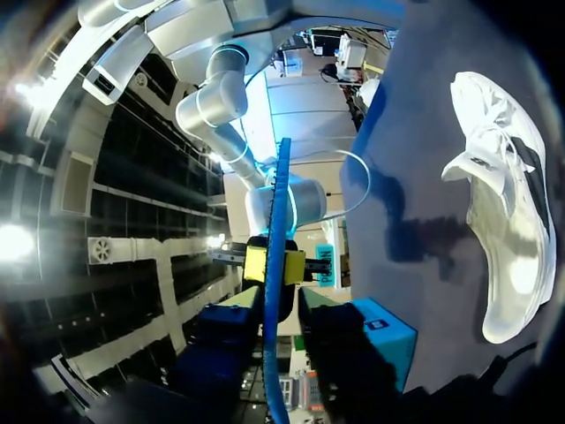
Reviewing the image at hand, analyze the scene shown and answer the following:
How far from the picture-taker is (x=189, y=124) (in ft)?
1.281

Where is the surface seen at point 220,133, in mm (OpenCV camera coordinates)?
(-162, -222, 448)

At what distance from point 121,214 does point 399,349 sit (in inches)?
159.98

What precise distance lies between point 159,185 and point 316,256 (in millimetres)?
3796

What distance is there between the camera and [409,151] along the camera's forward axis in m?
0.329

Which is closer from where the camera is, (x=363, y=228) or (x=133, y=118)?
(x=363, y=228)

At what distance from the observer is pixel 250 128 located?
5.932ft

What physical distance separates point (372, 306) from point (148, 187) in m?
4.348

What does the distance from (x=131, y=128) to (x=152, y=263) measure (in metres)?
2.941

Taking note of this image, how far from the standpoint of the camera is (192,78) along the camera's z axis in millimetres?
486

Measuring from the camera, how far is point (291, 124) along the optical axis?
224.7cm

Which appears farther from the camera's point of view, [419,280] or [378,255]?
[378,255]

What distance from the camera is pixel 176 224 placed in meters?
4.069

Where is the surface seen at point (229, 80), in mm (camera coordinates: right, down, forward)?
(-127, -334, 357)

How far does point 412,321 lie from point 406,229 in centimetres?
23.5

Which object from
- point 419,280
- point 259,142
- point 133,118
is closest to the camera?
point 419,280

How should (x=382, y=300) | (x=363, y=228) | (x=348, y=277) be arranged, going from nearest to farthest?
1. (x=382, y=300)
2. (x=363, y=228)
3. (x=348, y=277)

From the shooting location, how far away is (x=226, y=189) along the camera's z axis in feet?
7.431

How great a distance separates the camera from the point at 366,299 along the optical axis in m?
0.632

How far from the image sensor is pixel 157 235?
3.497 metres

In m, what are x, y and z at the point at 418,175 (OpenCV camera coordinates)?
(0.292, -0.087, 0.309)

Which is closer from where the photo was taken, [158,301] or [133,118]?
[133,118]

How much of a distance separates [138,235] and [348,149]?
13.279 ft
